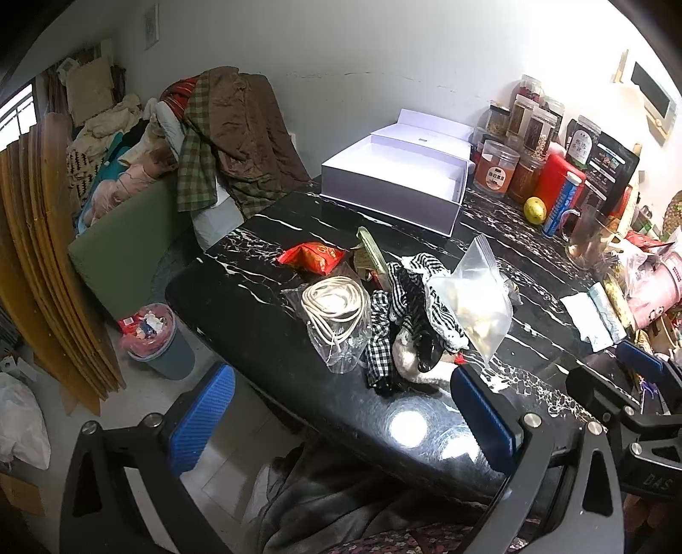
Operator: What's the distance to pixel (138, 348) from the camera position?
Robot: Maybe 68.4 cm.
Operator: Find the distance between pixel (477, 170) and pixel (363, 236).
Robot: About 42.1 cm, straight-line.
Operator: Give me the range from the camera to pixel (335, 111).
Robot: It's roughly 77.5 cm from the lens.
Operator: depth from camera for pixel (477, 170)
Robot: That's 49.0 cm.
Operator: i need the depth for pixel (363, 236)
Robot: It's 26.5 cm away.
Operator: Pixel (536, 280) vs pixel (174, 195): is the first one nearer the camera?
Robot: yep
